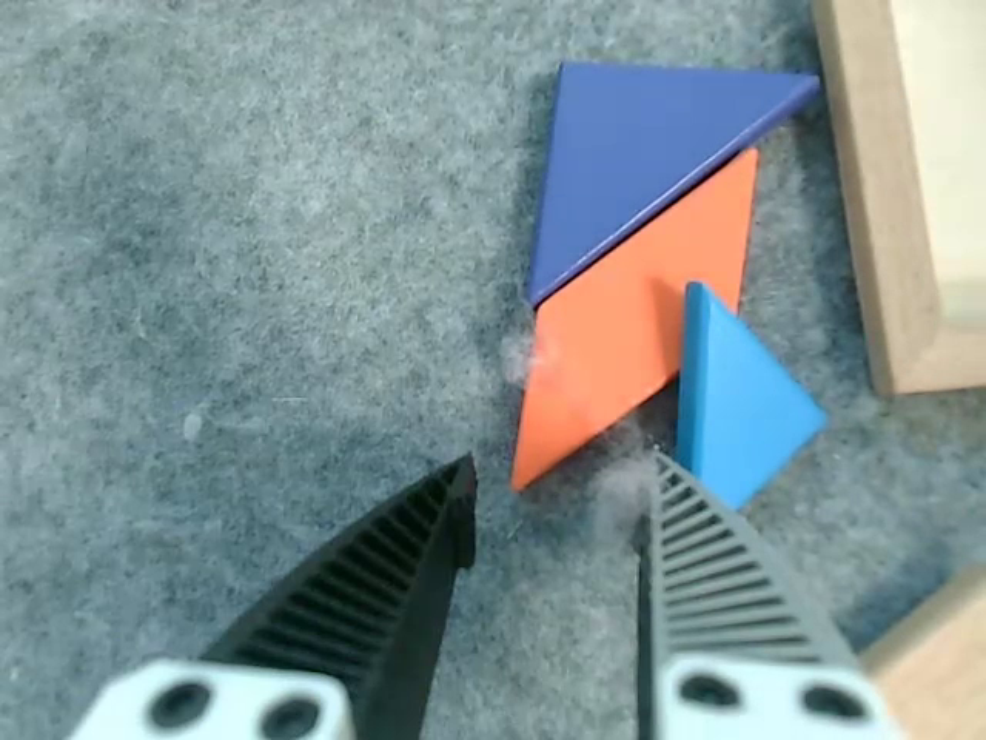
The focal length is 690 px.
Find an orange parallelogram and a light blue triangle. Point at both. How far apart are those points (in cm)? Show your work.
Orange parallelogram: pixel (615, 353), depth ≈ 12.5 cm
Light blue triangle: pixel (738, 401), depth ≈ 11.5 cm
Difference in the image plane ≈ 2.0 cm
Depth difference = 12.5 - 11.5 = 1.0 cm
Distance = sqrt(difference in the image plane^2 + depth difference^2) = sqrt(2.0^2 + 1.0^2) = 2.2 cm
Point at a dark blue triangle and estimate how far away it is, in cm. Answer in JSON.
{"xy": [647, 147], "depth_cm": 12.7}
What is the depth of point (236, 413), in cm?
14.7
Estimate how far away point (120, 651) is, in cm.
14.7
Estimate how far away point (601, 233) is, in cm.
12.7
